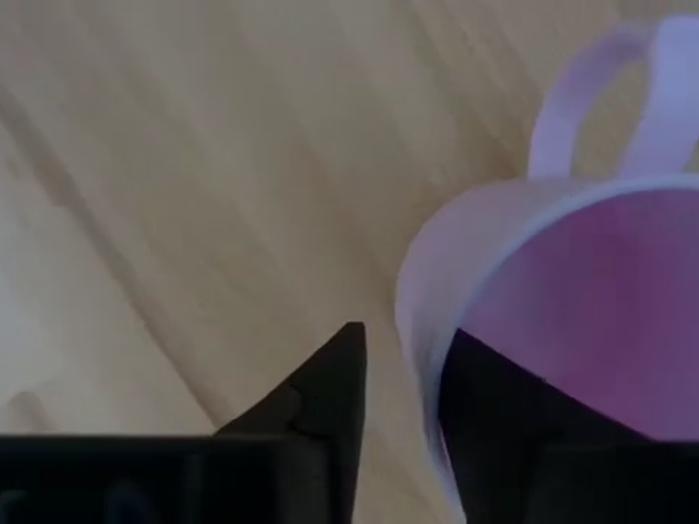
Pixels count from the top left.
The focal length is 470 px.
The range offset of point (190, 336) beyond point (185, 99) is 0.063 m.
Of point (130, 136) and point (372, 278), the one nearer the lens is point (372, 278).
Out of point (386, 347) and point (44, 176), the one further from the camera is point (44, 176).
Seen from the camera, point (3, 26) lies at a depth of 0.212 m.
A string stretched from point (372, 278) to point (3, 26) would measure 0.198 m.
